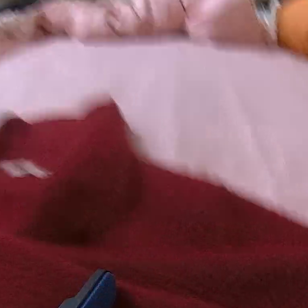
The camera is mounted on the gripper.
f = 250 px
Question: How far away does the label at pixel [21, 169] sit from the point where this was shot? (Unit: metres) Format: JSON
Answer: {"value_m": 0.216}

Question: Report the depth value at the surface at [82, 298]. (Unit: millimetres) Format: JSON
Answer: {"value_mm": 79}

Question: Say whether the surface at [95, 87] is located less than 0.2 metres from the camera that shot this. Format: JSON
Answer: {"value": false}

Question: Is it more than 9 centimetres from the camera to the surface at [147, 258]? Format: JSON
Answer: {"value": true}

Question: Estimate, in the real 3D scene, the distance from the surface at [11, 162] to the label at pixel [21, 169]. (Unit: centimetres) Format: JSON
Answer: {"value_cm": 2.8}

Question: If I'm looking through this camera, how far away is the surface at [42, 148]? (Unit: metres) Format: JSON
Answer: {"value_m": 0.244}

